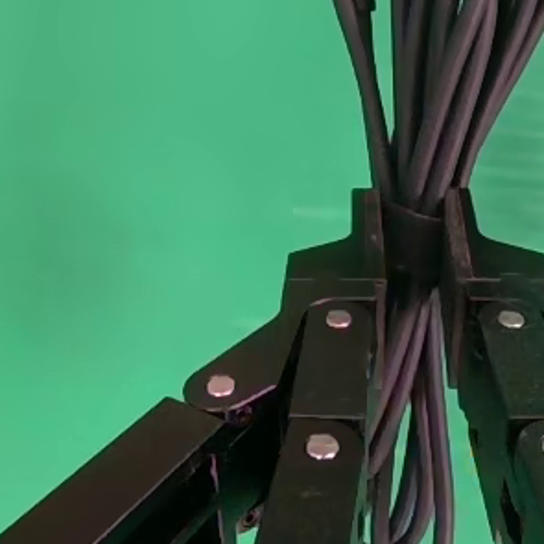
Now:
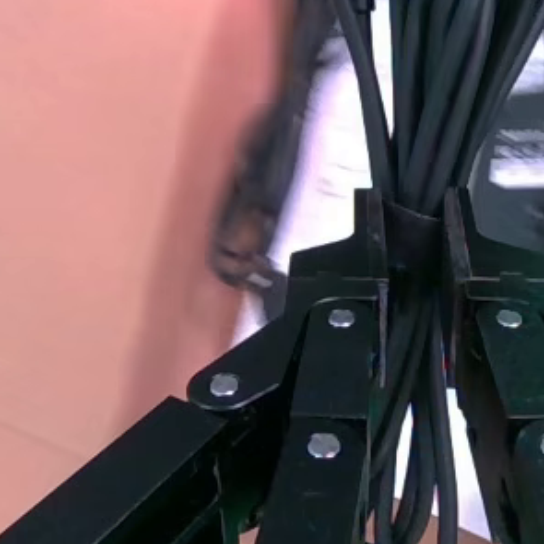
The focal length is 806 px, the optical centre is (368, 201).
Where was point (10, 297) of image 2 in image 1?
out of view
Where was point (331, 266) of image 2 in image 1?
on the gripper
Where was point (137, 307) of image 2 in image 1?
out of view
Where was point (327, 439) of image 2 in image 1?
on the gripper
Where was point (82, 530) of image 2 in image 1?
on the gripper
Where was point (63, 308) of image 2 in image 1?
out of view
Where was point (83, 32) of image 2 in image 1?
out of view
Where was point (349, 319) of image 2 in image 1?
on the gripper
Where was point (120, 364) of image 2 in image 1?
out of view
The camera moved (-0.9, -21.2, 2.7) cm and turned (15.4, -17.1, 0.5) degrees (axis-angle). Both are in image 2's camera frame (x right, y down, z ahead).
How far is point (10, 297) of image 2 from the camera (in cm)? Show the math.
Same point in image 1: out of view, so can't triangulate
Estimated depth ≈ 33.9 cm
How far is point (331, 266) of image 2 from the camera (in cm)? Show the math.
Same point in image 1: it moves with the camera, so can't triangulate
Estimated depth ≈ 14.0 cm
